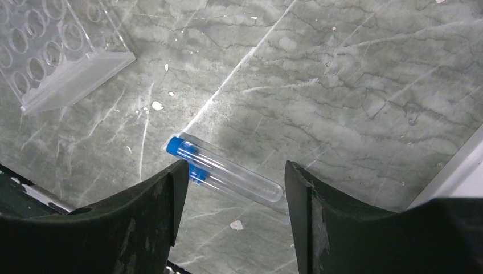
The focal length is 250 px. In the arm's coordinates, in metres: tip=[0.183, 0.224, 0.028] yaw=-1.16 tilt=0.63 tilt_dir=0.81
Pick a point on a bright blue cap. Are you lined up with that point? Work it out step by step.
Bright blue cap: at (198, 174)
Going straight down, the gripper lands at: (245, 154)
Gap right in the image ≈ -0.031 m
Gap up in the image ≈ -0.015 m
Image right, in the arm's axes = (cos(yaw), sin(yaw)) = (cos(-1.16), sin(-1.16)) = (0.399, -0.917)
Image up, in the arm's axes = (-sin(yaw), cos(yaw)) = (0.917, 0.399)
Move = gap right × image right + gap up × image up = -0.031 × (0.399, -0.917) + (-0.015) × (0.917, 0.399) = (-0.026, 0.022) m
Target = tip + move = (0.183, 0.224) + (-0.026, 0.022) = (0.157, 0.246) m
Length of the move = √((-0.026)² + 0.022²) = 0.034 m
Lined up (within 0.02 m)? 0.034 ≥ 0.02, so no
